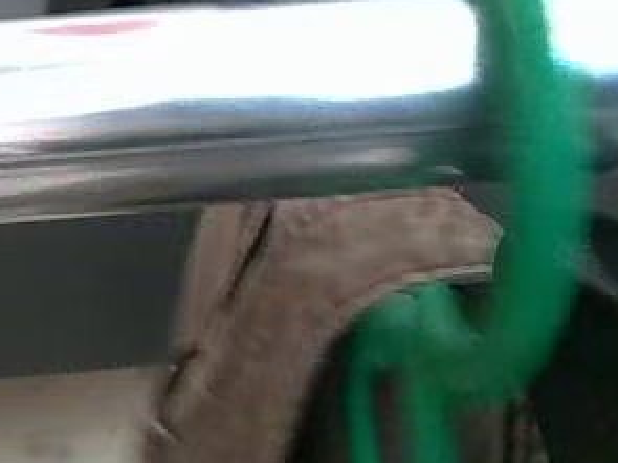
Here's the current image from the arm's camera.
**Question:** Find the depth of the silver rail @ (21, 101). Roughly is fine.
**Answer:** 8 cm.

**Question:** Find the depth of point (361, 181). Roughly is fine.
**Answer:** 9 cm.

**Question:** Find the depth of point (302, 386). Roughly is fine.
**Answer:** 13 cm.

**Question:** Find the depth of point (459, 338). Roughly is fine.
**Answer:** 9 cm.

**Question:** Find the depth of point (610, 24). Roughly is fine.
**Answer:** 8 cm.

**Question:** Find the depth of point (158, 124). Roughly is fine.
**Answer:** 8 cm.

